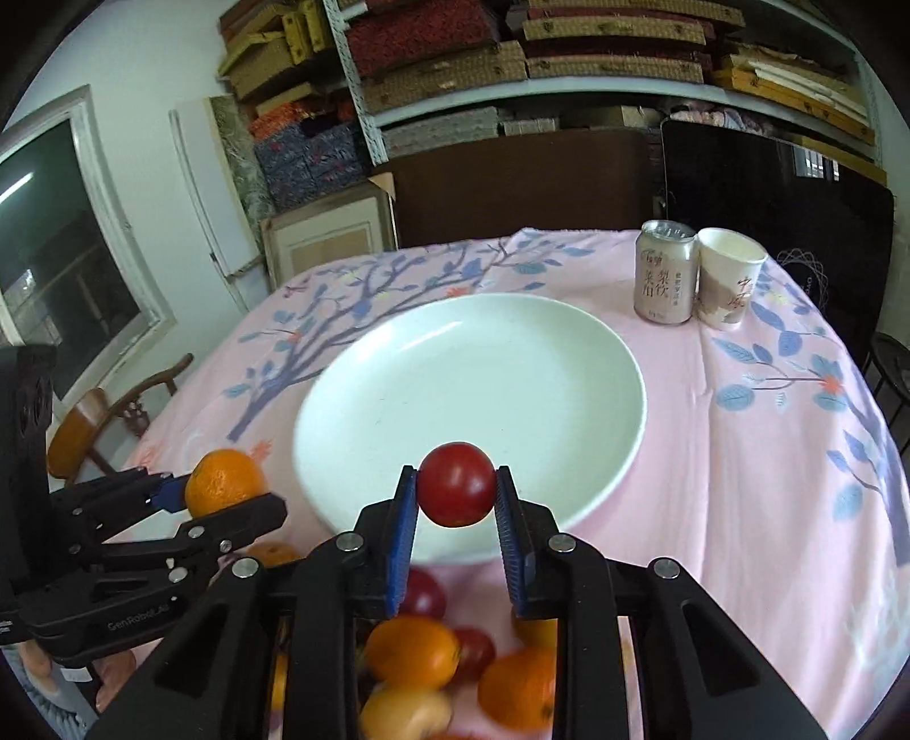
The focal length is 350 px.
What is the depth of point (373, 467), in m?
0.25
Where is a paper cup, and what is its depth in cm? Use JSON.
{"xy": [731, 258], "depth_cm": 21.6}
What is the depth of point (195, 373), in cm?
43.9
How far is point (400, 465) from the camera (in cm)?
24.3
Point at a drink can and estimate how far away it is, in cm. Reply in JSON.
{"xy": [665, 247], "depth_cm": 25.2}
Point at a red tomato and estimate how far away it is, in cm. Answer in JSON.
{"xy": [456, 479], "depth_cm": 10.9}
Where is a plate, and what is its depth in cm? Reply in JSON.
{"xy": [526, 378], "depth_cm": 28.1}
